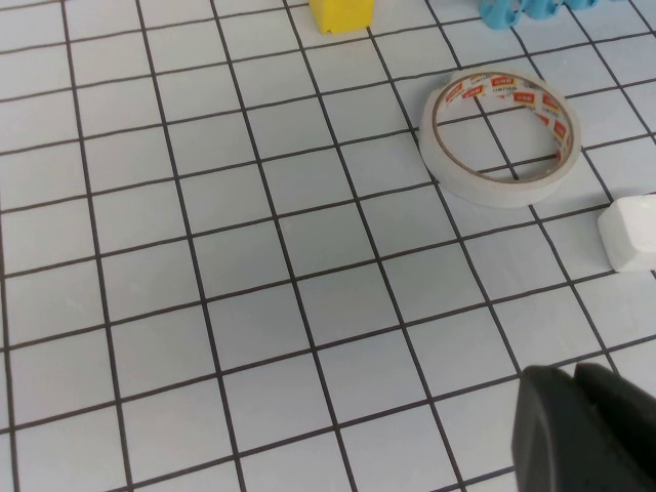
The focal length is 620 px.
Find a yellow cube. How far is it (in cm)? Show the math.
Pixel: (338, 15)
Edges: (315, 16), (371, 16)
Span in pixels = 371 − 315 = 56 px
Actual span ≈ 4.0 cm
Distance = focal length × actual span / span in pixels = 620 × 4.0 / 56 = 44.3 cm
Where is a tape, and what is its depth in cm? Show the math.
Pixel: (523, 89)
Edges: (423, 114), (575, 162)
Span in pixels = √((575 − 423)² + (162 − 114)²) = 159 px
Actual span ≈ 9.6 cm
Distance = focal length × actual span / span in pixels = 620 × 9.6 / 159 = 37.4 cm
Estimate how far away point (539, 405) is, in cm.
10.0
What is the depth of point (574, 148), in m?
0.380
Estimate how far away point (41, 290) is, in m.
0.341
